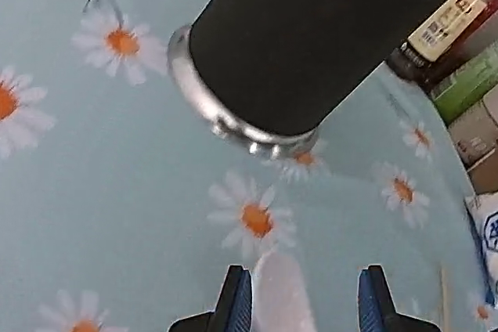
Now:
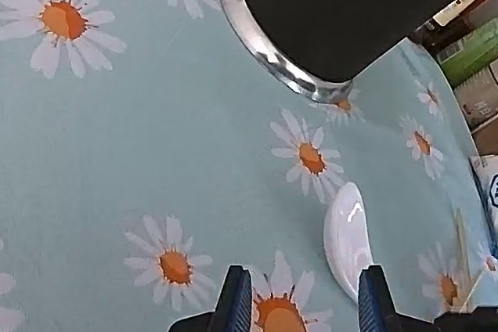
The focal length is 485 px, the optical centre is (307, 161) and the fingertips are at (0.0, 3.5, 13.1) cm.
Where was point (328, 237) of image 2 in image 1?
[263, 305]
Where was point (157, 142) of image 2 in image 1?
[80, 216]
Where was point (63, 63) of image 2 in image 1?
out of view
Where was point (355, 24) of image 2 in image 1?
[301, 75]
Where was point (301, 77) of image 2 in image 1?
[253, 134]
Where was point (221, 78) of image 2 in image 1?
[159, 145]
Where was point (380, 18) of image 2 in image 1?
[327, 67]
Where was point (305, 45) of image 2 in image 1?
[255, 101]
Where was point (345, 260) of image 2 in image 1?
[278, 328]
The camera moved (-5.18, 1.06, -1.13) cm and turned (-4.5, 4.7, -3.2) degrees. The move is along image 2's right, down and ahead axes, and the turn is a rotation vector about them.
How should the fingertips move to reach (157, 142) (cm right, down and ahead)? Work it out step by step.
Match in image 1: (80, 216)
Lens distortion: too large to triangulate
Depth: about 19.6 cm
Right of the camera: about -6.3 cm
Down from the camera: about -0.8 cm
Offset = (right, down, depth) - fingertips = (-6.3, -0.8, 19.6) - (0.0, 3.5, 13.1) = (-6.3, -4.3, 6.5) cm
Between the fingers? no
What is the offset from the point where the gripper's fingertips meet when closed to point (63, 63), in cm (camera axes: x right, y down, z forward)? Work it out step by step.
Match in image 1: out of view, so can't triangulate
Depth: about 17.7 cm
Right of the camera: about -10.0 cm
Down from the camera: about -4.0 cm
Offset = (right, down, depth) - fingertips = (-10.0, -4.0, 17.7) - (0.0, 3.5, 13.1) = (-10.0, -7.5, 4.6) cm
Between the fingers? no
